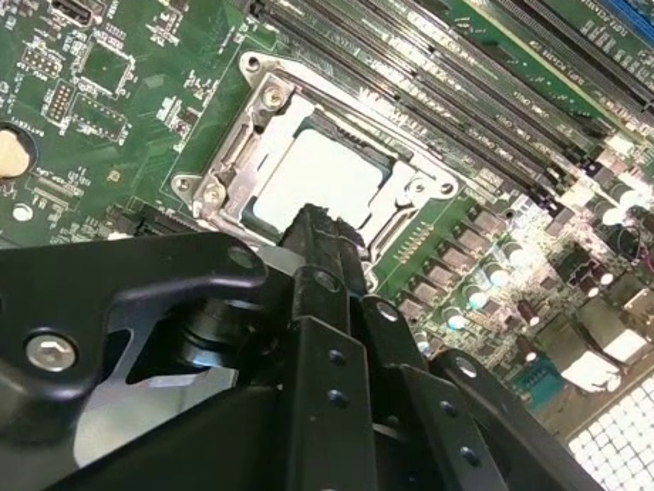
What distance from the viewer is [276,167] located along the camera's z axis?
0.725 ft

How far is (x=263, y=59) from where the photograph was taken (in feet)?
0.676

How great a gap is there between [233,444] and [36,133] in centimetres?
18.6

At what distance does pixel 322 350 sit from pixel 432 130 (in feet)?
0.501

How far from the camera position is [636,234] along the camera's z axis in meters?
0.256

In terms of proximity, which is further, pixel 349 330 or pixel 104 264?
pixel 349 330

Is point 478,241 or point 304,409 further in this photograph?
point 478,241

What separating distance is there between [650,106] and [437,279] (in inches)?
4.08

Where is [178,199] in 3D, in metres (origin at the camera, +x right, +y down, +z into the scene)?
(-0.062, -0.019, 0.231)

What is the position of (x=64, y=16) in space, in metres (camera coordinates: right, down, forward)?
(-0.086, -0.075, 0.182)

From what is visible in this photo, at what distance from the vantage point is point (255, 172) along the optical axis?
0.725 feet

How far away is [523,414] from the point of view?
109 mm

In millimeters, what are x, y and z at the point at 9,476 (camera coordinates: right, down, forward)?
(-36, 26, 60)

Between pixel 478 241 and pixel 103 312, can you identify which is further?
pixel 478 241

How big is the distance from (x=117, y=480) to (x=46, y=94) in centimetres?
18.7

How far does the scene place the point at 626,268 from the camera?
266 mm

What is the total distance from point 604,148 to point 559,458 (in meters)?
0.164

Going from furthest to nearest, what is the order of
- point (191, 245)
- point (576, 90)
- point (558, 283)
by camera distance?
point (558, 283) → point (576, 90) → point (191, 245)

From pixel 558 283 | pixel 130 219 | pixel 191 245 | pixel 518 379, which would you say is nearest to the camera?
pixel 191 245

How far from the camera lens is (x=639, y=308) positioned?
0.260 meters

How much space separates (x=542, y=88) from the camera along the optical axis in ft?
0.691

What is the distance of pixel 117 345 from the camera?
89 mm

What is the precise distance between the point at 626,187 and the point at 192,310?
20.6 centimetres
